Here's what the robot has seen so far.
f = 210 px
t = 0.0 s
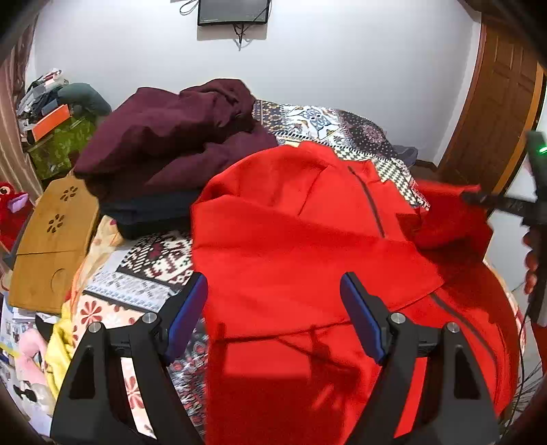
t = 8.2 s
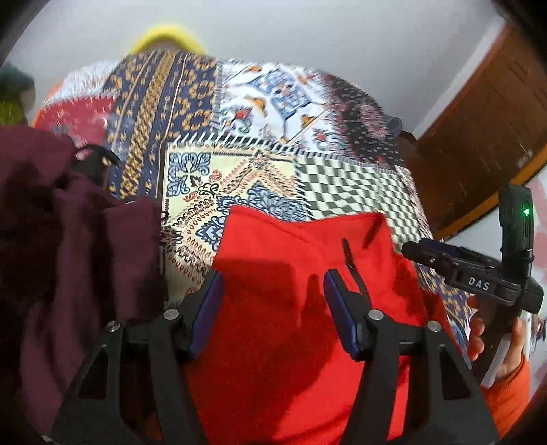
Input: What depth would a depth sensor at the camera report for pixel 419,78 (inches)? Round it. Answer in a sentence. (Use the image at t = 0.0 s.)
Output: The camera is 41 in from pixel 419,78.
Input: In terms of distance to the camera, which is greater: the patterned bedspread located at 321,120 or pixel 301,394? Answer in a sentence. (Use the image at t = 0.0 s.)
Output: That's the patterned bedspread located at 321,120.
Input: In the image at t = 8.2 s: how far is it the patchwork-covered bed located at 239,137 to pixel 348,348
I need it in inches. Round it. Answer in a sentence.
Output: I'd say 9 in.
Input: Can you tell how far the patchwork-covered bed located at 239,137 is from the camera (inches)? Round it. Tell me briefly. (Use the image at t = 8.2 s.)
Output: About 9 in.
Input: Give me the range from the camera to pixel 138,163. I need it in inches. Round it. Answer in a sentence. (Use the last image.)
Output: Its depth is about 7 in.
